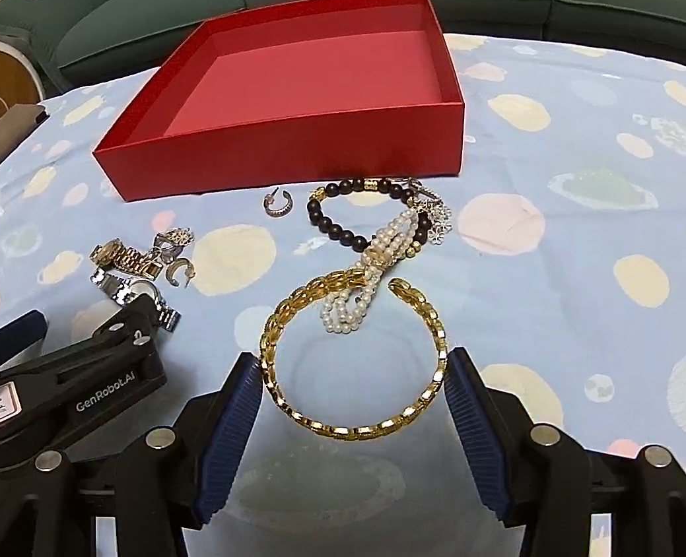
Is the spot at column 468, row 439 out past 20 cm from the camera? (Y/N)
N
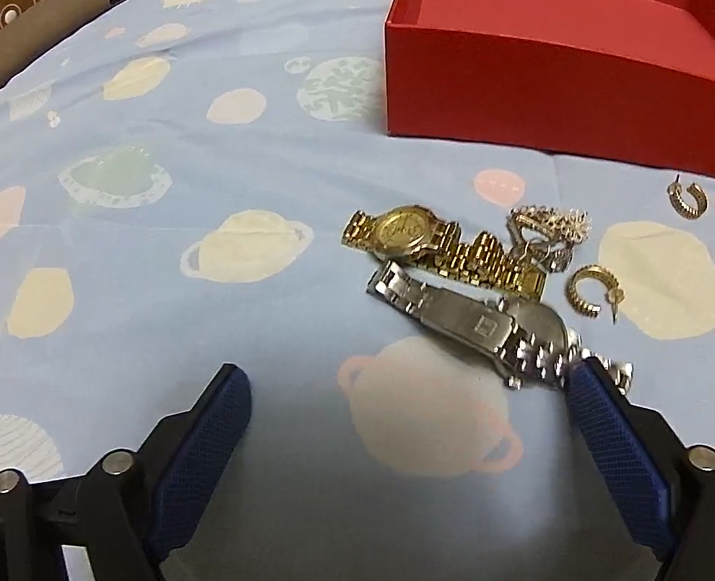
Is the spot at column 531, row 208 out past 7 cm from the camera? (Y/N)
Y
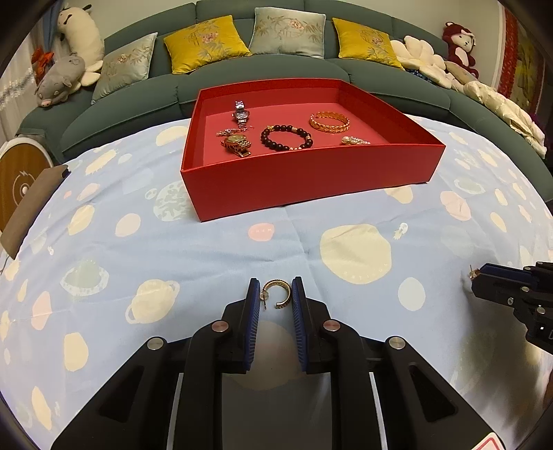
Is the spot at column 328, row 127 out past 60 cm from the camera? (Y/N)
N
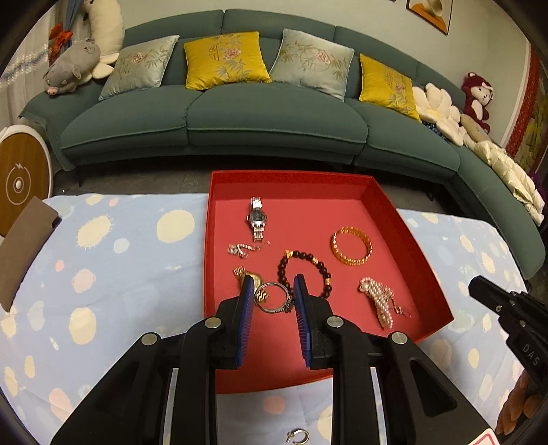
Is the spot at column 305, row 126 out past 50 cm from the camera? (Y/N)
Y
